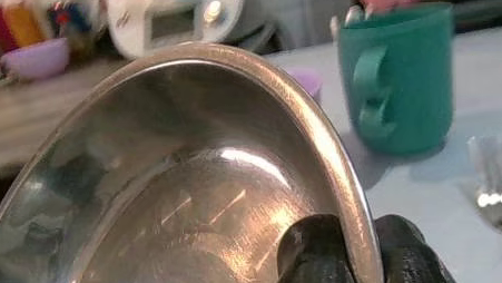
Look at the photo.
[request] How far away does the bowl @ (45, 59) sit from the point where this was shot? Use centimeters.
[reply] 93.6
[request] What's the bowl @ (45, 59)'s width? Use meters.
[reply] 0.072
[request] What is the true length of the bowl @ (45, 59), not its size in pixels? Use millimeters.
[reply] 124
